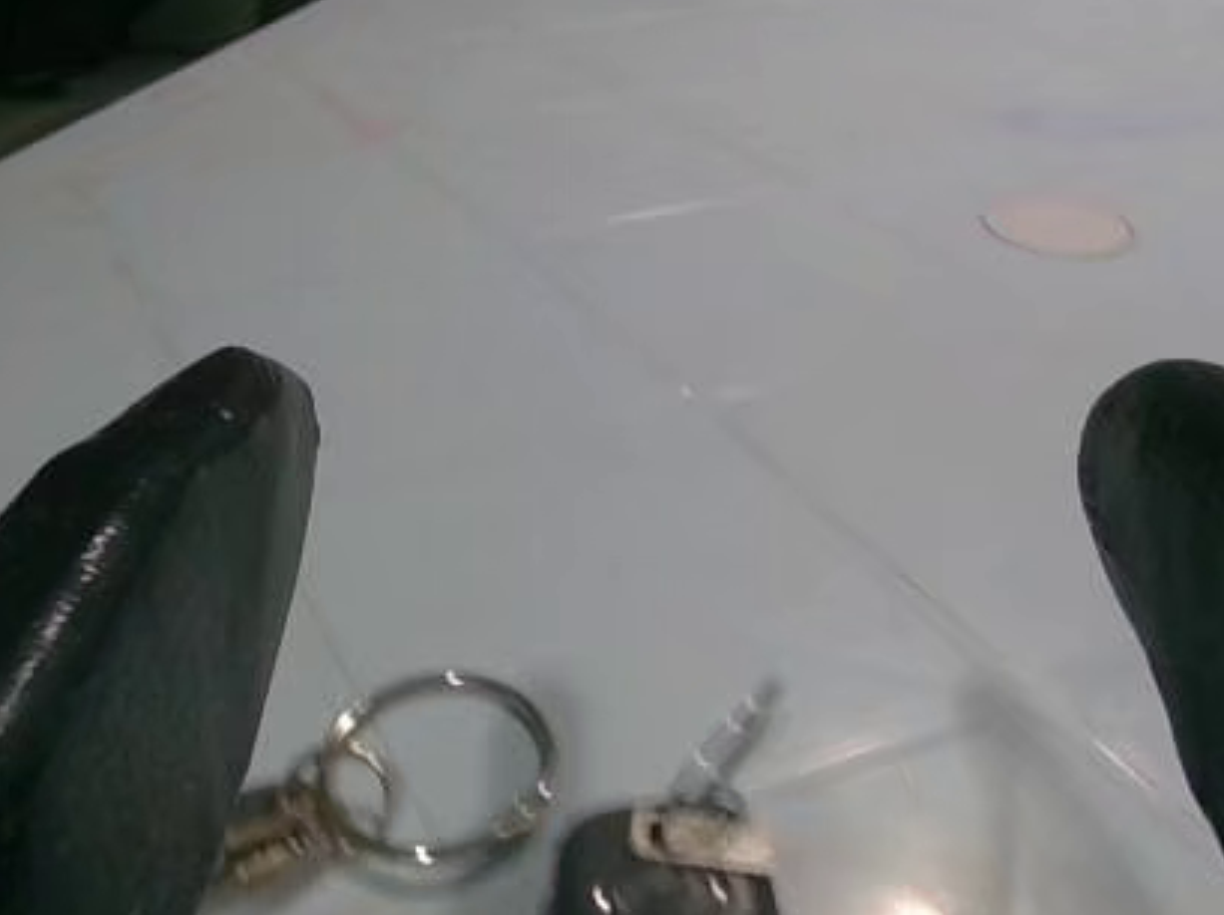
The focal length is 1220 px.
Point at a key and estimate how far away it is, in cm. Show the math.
Location: (662, 913)
Endpoints: (554, 882), (770, 880)
Span in pixels = sqrt((770 - 554)^2 + (882 - 880)^2) = 216 px
Actual span ≈ 3.2 cm
Distance from the camera = focal length * actual span / span in pixels = 1220 * 3.2 / 216 = 18.1 cm
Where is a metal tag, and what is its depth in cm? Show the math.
Location: (710, 838)
Endpoints: (633, 829), (770, 848)
Span in pixels = sqrt((770 - 633)^2 + (848 - 829)^2) = 138 px
Actual span ≈ 2.1 cm
Distance from the camera = focal length * actual span / span in pixels = 1220 * 2.1 / 138 = 18.6 cm
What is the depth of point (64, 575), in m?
0.065
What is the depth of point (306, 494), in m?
0.103
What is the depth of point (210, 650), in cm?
7.7
